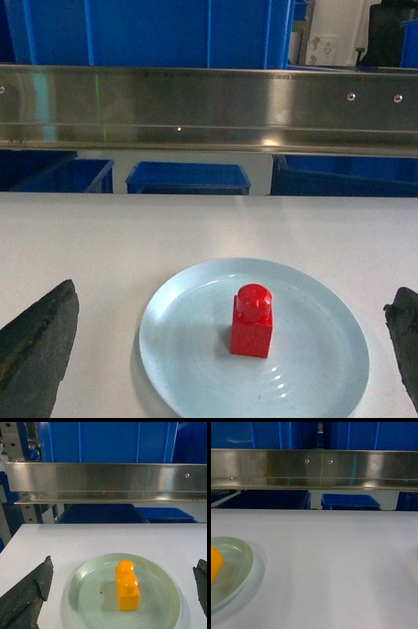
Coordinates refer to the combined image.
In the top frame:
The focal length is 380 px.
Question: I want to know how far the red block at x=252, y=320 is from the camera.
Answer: Roughly 11.4 inches.

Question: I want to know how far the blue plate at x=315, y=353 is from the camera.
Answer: Roughly 12.1 inches.

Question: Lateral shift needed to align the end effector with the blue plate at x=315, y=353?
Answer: Roughly 3.3 inches to the right for the blue plate at x=315, y=353.

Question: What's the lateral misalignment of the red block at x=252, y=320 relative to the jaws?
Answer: About 1.2 inches to the right, I think.

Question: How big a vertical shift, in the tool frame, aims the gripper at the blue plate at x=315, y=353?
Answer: Approximately 7.3 inches down.

